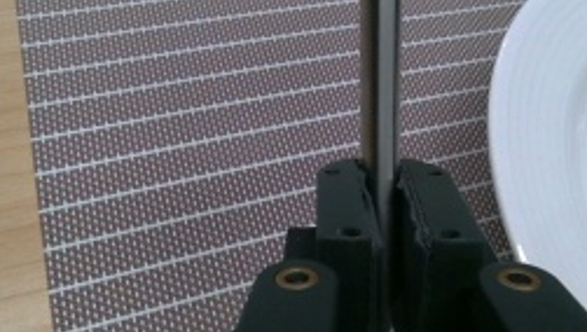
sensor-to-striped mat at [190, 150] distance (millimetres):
172
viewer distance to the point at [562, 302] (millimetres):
65
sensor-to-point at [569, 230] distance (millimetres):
132
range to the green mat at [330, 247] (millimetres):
not in this picture
